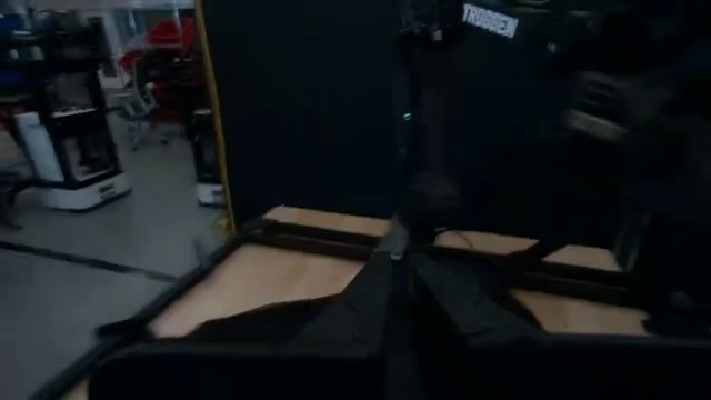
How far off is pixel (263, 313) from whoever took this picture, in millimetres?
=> Estimated at 557 millimetres.
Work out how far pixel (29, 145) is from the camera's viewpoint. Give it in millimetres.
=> Roughly 2941 millimetres from the viewpoint.
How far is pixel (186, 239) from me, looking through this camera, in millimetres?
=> 2647 millimetres or so.
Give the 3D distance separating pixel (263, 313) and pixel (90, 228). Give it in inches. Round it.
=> Close to 118 inches.
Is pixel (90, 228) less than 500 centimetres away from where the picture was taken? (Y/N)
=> Y
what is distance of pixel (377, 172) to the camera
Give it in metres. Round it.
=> That's 1.34 metres.
